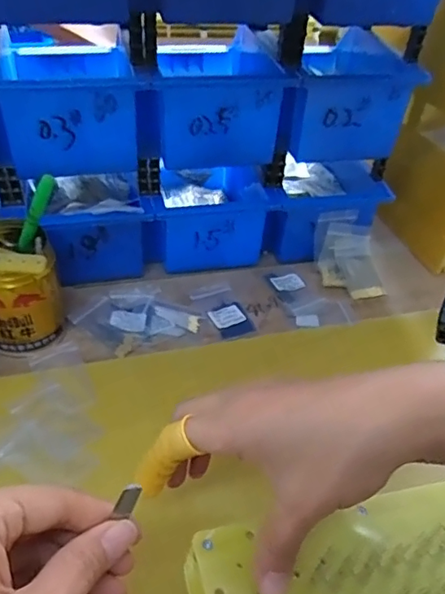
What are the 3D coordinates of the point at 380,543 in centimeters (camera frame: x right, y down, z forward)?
(8.4, 13.0, 28.2)

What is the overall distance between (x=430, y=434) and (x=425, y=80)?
32.9cm

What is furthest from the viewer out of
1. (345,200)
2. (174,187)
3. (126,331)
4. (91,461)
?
(174,187)

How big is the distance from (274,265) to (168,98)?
20.2 centimetres

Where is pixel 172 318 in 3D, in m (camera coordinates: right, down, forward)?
(-0.043, 0.019, 0.465)

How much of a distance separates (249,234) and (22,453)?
0.27 m

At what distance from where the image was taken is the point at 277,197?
0.49 metres

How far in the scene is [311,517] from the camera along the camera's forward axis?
0.790ft

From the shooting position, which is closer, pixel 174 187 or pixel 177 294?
pixel 177 294

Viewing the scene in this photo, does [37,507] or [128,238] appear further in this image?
[128,238]

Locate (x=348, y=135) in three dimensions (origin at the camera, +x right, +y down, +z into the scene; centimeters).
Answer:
(10.8, -13.8, 45.2)

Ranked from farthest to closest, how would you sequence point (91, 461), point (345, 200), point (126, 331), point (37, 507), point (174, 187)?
point (174, 187), point (345, 200), point (126, 331), point (91, 461), point (37, 507)

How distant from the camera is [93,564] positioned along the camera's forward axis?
8.25 inches

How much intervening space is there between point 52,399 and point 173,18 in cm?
28.0

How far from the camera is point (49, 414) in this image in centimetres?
37.6

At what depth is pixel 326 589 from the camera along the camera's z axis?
0.26 metres

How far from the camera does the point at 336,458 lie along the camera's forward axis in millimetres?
227

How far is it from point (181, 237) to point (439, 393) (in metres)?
0.31

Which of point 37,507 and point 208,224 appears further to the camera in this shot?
point 208,224

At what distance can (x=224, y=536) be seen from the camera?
274mm

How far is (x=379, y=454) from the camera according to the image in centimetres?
22.4

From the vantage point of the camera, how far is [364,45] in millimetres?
515

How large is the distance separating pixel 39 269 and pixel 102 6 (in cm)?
17.9
